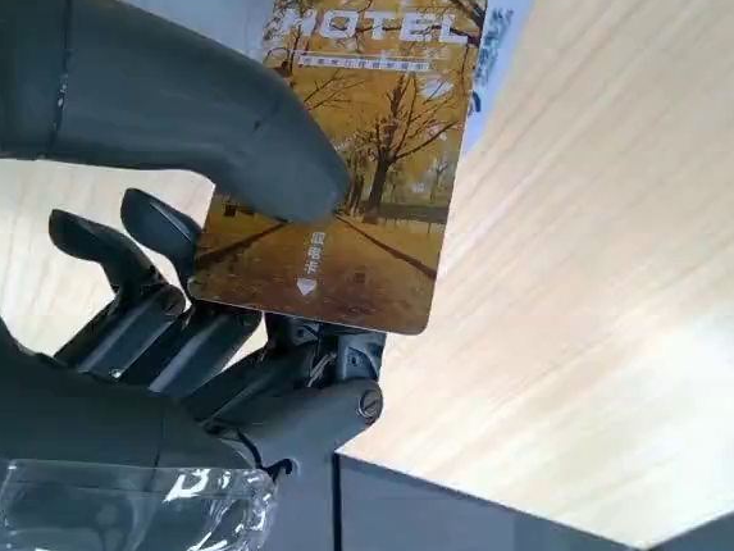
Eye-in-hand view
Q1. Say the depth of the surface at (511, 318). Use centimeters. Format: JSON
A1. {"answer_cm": 30.7}

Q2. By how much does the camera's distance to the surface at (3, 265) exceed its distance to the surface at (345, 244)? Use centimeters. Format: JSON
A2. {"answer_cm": 14.8}

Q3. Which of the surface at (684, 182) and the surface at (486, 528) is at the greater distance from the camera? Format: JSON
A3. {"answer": "surface at (486, 528)"}

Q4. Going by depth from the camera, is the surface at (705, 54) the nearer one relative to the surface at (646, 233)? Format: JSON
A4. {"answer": true}

